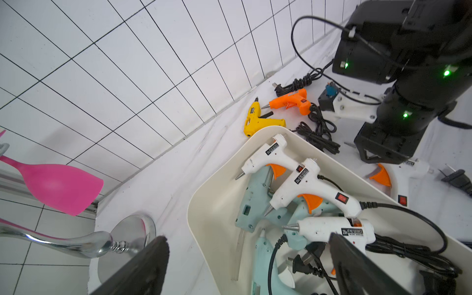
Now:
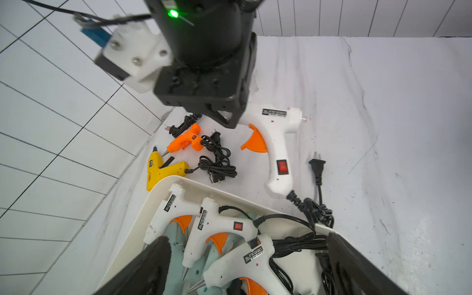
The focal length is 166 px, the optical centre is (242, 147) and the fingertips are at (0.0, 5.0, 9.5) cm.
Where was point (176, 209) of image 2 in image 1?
[275, 157]
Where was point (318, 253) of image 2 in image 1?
[425, 271]
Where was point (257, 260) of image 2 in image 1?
[355, 239]
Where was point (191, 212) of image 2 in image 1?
[287, 165]
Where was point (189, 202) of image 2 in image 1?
[287, 156]
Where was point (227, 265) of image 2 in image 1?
[324, 226]
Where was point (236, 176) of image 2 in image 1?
[337, 153]
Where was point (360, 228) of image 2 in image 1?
out of view
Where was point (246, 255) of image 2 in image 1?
[345, 229]
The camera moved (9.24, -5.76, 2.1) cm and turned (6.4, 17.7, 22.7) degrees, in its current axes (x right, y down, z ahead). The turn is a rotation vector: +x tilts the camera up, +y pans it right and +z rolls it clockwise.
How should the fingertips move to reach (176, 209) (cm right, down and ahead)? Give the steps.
Match in image 1: (275, 157)
Lens distortion: small
With the camera's turn undone = (275, 157) rotated by (-6.4, -17.7, -22.7) degrees = (230, 172)
Shift in x = 230 - 176 = 54 px
Pixels from centre = 230 - 242 = -12 px
Depth = (focal length · move right - pixels from centre · move ahead) / shift = (166 · 9.24 - (-12) · 2.1) / 54 = (1533.84 - (-25.2)) / 54 = 1559.04 / 54 = 28.9 cm
Right of the camera ≈ -11.7 cm
Down from the camera ≈ 10.2 cm
Offset = (right, down, depth) - fingertips = (-11.7, 10.2, 28.9) - (0.0, 5.0, 9.5) = (-11.7, 5.2, 19.4) cm
Between the fingers? no
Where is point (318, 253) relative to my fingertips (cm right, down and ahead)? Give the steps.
Match in image 1: (425, 271)
Lens distortion: small
With the camera's turn undone = (425, 271) rotated by (-6.4, -17.7, -22.7) degrees = (372, 207)
Shift in x = 372 - 318 = 54 px
Pixels from centre = 372 - 242 = 130 px
Depth = (focal length · move right - pixels from centre · move ahead) / shift = (166 · 9.24 - 130 · 2.1) / 54 = (1533.84 - 273) / 54 = 1260.84 / 54 = 23.3 cm
Right of the camera ≈ 10.6 cm
Down from the camera ≈ 13.9 cm
Offset = (right, down, depth) - fingertips = (10.6, 13.9, 23.3) - (0.0, 5.0, 9.5) = (10.6, 8.9, 13.8) cm
Between the fingers? no
